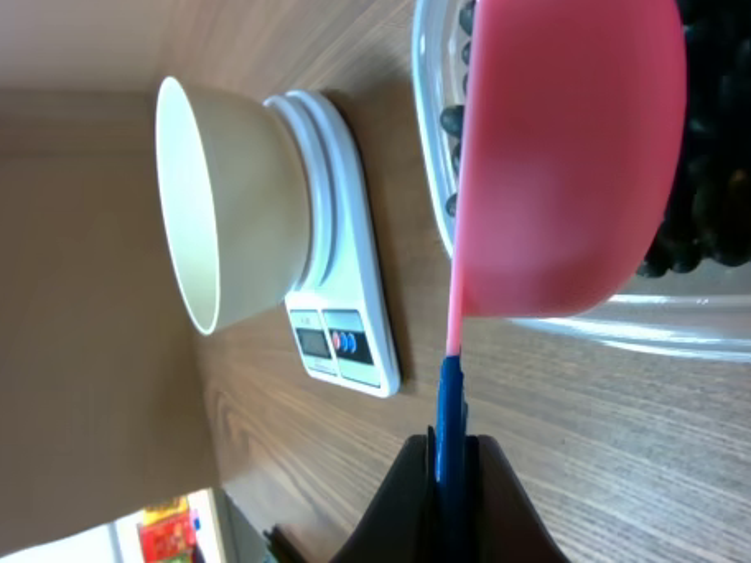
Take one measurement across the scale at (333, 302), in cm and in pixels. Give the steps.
Physical size ≈ 21.4 cm
Opposite edges: (296, 90), (350, 387)
Size in the image = √((350 − 296)² + (387 − 90)²) = 302 px
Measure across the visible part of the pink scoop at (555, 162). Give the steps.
Physical size ≈ 3.7 cm
Opposite edges: (461, 155), (675, 172)
Size in the image = √((675 − 461)² + (172 − 155)²) = 215 px
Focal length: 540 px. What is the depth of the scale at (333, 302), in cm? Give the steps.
Depth = focal length × physical size ÷ size in the image = 540 × 21.4 ÷ 302 = 38.3 cm
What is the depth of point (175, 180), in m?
0.407
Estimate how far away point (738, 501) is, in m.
0.181
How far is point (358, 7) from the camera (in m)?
0.330
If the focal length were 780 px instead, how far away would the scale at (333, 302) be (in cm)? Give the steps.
Depth = focal length × physical size ÷ size in the image = 780 × 21.4 ÷ 302 = 55.3 cm
